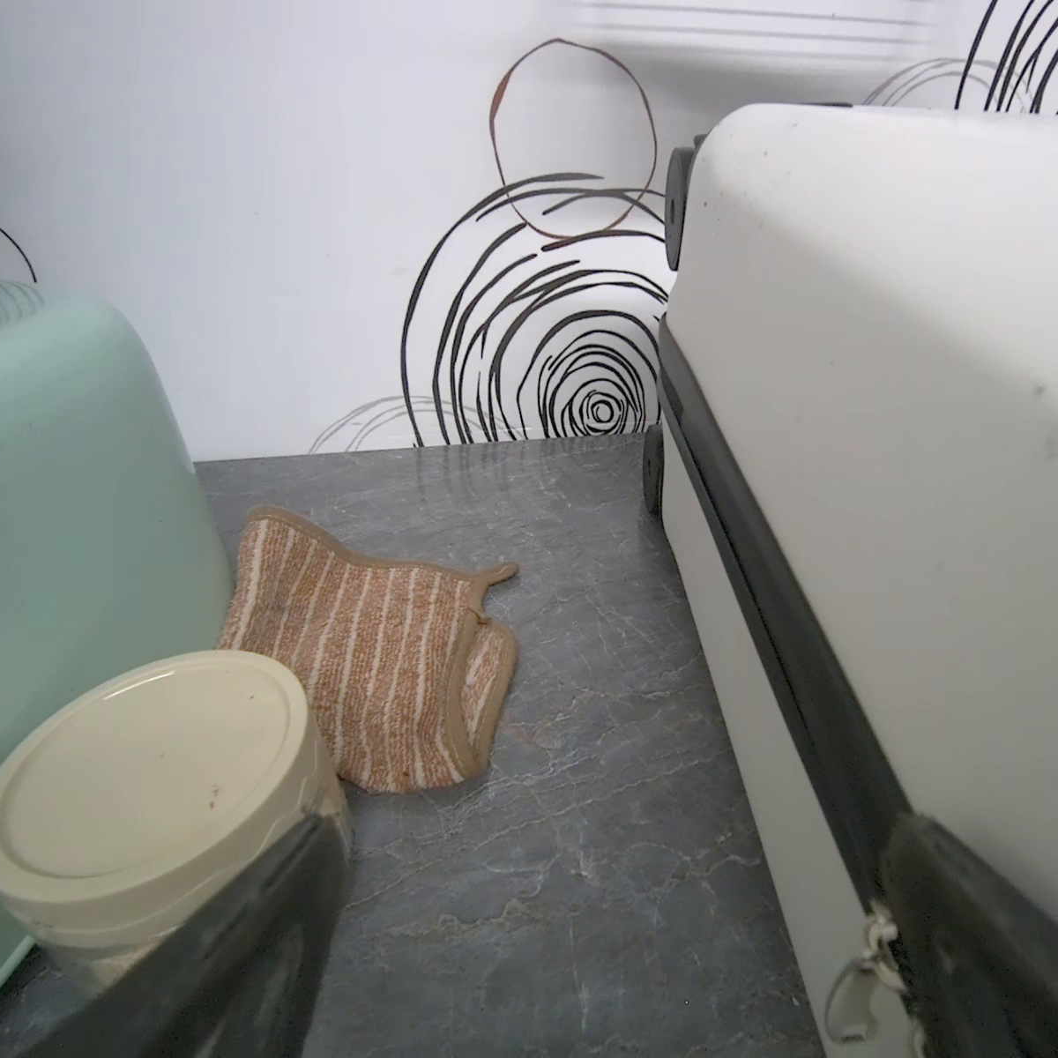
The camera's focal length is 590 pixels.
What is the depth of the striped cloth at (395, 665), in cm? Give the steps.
Actual size ≈ 12.5 cm
Opposite edges: (224, 626), (507, 691)
Size in pixels = sqrt((507 - 224)^2 + (691 - 626)^2) = 290 px
Distance = focal length * actual size / size in pixels = 590 * 12.5 / 290 = 25.4 cm
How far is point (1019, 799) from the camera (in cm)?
8.7
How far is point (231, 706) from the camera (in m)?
0.188
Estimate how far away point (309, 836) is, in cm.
8.9
